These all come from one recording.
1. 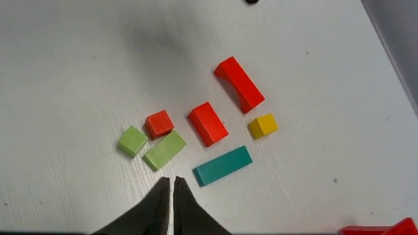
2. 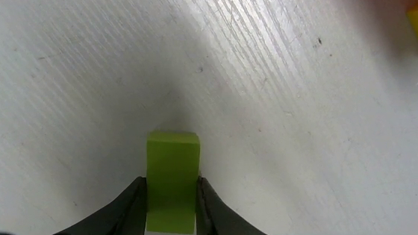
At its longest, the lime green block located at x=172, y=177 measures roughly 52 mm.
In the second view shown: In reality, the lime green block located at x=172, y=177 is 24 mm wide.
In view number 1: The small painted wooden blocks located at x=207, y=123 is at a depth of 364 mm.
